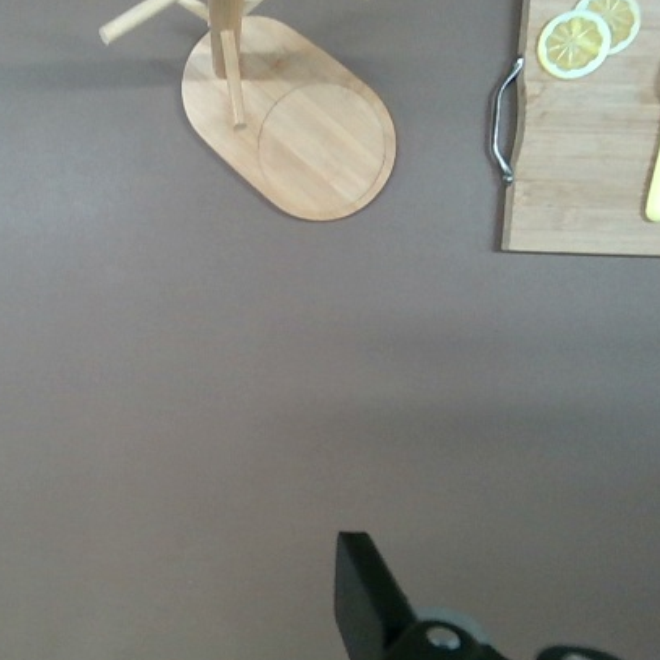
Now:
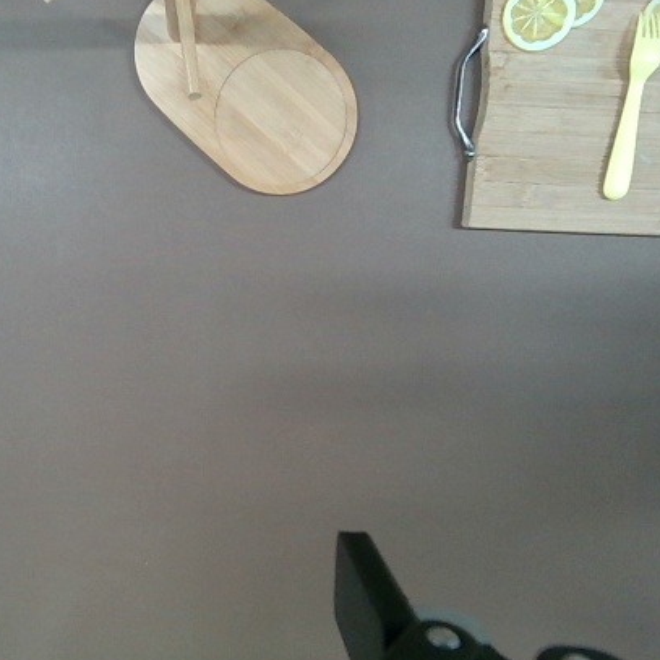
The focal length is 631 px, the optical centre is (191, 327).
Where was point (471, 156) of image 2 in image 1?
[509, 181]
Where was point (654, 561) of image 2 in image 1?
out of view
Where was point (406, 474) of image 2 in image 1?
[450, 496]
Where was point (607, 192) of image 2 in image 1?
[649, 214]
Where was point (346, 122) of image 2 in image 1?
[384, 150]
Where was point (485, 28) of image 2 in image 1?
[520, 58]
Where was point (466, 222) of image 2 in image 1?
[506, 246]
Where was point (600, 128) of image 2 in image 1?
[640, 152]
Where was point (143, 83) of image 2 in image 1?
[190, 117]
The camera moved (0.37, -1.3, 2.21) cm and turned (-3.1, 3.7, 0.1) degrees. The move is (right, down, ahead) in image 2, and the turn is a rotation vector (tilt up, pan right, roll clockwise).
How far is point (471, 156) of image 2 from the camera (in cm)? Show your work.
Match in image 1: (509, 181)
Lens distortion: small
Without the rotation = (509, 181) rotated by (3.1, -3.7, -0.1) degrees = (463, 149)
Parallax in x = 463 - 471 = -8 px, too small to triangulate
Depth by eye ≈ 57.3 cm
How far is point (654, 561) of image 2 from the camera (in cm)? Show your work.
Match in image 1: out of view, so can't triangulate
Depth by eye ≈ 65.5 cm
